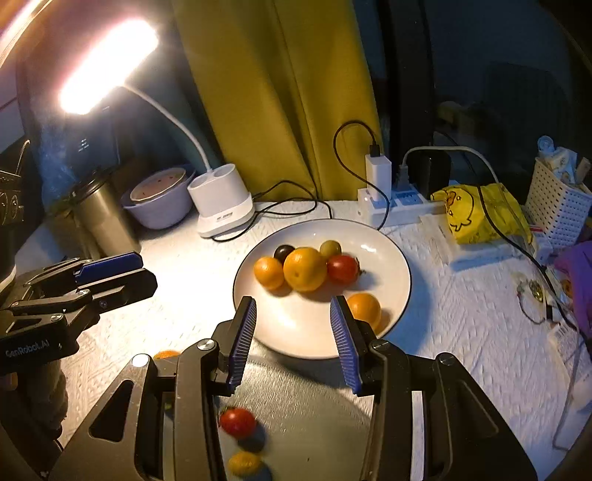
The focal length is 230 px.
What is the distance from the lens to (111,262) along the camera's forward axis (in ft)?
0.441

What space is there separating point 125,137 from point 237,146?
0.292 meters

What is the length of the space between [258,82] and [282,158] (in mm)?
130

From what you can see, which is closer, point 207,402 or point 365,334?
point 207,402

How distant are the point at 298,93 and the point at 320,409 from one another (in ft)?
1.163

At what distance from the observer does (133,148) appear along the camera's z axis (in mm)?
391

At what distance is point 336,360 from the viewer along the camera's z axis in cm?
17.8

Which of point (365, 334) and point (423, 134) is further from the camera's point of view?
point (423, 134)

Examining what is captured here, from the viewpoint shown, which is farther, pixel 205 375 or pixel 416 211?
pixel 416 211

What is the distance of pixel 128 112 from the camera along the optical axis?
33.7cm

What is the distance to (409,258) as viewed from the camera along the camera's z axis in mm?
247

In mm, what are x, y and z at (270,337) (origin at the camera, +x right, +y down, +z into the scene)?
(-21, 85, 192)

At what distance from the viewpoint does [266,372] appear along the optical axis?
17.7 centimetres

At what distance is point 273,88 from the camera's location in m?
0.247

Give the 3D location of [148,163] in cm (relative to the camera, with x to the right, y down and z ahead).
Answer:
(-32.9, -17.8, 42.0)

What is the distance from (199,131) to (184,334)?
0.305 meters

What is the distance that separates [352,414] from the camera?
0.136 metres
